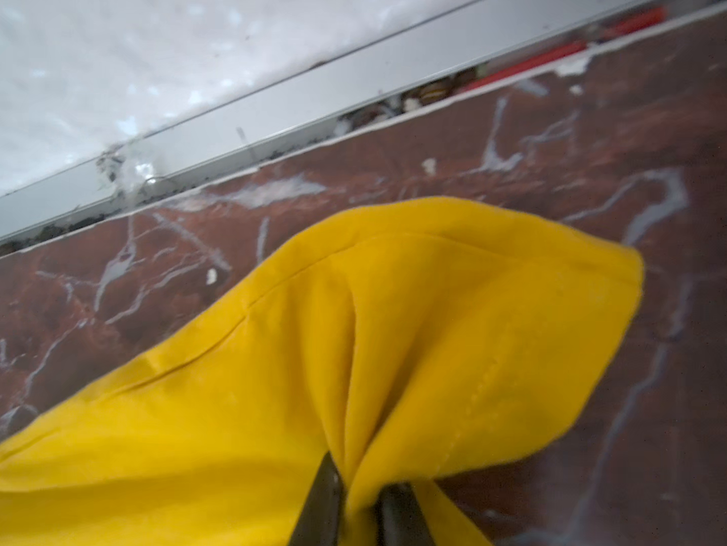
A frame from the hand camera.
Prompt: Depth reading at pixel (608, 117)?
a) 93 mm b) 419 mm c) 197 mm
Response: a

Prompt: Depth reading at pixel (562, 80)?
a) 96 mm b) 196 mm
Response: a

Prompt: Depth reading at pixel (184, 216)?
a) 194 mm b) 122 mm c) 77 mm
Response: b

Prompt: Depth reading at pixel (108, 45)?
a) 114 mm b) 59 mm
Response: a

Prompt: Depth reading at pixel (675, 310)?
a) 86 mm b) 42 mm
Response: a

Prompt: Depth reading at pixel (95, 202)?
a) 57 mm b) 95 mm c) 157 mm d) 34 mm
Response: c

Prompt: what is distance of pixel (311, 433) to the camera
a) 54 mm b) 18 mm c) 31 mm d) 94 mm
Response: d

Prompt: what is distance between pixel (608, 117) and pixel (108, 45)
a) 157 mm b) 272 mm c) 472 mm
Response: a

